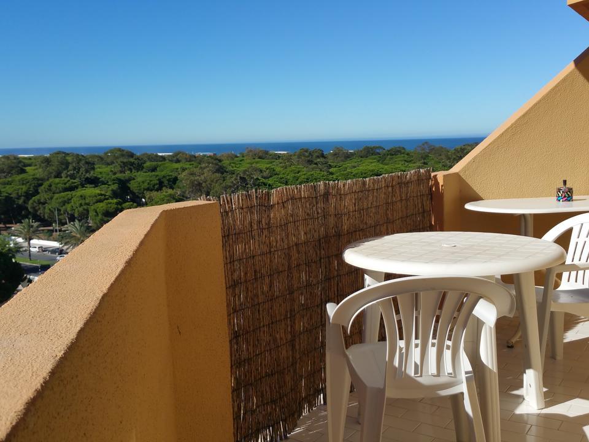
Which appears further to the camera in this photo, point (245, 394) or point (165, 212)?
point (245, 394)

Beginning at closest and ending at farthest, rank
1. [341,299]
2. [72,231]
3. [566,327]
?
[341,299]
[566,327]
[72,231]

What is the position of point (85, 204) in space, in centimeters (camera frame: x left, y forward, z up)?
(1324, 3667, 103)

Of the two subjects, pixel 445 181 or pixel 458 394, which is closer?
pixel 458 394

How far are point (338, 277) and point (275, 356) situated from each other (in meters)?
0.76

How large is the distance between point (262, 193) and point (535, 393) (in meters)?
1.94

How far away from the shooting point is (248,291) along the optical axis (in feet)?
9.79

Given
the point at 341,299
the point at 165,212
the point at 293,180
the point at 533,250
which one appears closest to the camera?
the point at 165,212

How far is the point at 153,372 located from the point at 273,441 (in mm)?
1575

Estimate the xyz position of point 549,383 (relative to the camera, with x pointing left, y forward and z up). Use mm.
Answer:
(-1625, 3635, -1035)

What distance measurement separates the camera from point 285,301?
326 cm

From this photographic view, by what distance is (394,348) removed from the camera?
2168 mm

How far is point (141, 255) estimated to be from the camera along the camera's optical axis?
1.72 m

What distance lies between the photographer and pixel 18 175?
41.3 meters

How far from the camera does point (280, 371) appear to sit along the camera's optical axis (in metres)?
3.20

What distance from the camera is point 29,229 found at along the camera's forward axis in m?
38.3

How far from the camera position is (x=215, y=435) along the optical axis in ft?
8.60

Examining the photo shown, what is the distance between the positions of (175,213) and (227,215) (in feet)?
1.59

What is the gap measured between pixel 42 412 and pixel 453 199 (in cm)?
479

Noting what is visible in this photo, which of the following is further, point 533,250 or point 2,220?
point 2,220

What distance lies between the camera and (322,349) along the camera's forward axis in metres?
3.61

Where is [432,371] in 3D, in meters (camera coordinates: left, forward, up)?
(-0.54, 2.21, -0.58)

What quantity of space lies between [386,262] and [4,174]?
43.1 meters
